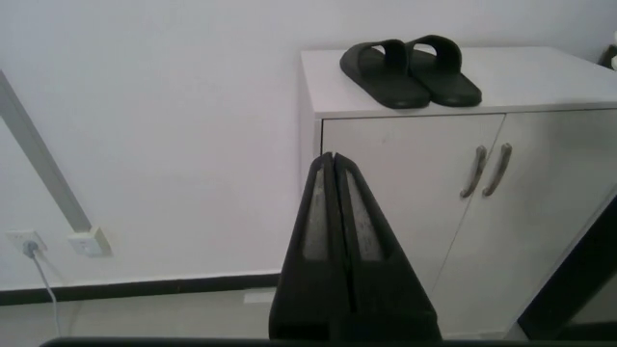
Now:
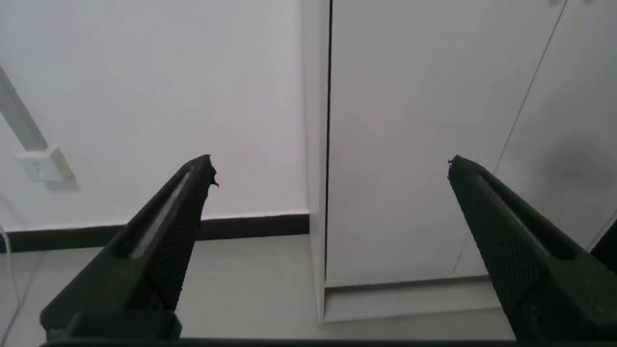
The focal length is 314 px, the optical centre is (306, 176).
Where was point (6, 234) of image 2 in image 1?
[50, 289]
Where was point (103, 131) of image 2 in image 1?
[138, 218]
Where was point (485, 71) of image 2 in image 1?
[426, 235]
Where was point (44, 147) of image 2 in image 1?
[89, 228]
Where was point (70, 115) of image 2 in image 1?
[112, 208]
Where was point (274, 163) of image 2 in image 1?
[274, 238]
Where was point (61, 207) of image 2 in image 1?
[97, 269]
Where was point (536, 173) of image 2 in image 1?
[465, 281]
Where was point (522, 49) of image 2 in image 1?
[450, 224]
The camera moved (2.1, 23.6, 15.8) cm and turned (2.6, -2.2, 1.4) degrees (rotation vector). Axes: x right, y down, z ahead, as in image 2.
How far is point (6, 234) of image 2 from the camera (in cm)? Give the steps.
Match in image 1: (50, 289)
Lens distortion: small
With the camera's turn undone = (50, 289) rotated by (-2.6, 2.2, -1.4) degrees = (68, 308)
Shift in y = 308 - 234 = 74 px
Pixels from centre = 308 - 176 = 132 px
Depth = (focal length * move down - pixels from centre * move ahead) / shift = (314 * 23.6 - 132 * 15.8) / 74 = (7410.4 - 2085.6) / 74 = 5324.8 / 74 = 72.0 cm
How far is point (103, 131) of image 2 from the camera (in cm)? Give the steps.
Match in image 1: (138, 218)
Lens distortion: small
With the camera's turn undone = (138, 218) rotated by (-2.6, 2.2, -1.4) degrees = (153, 236)
Shift in y = 236 - 131 = 105 px
Pixels from centre = 236 - 176 = 60 px
Depth = (focal length * move down - pixels from centre * move ahead) / shift = (314 * 23.6 - 60 * 15.8) / 105 = (7410.4 - 948) / 105 = 6462.4 / 105 = 61.5 cm
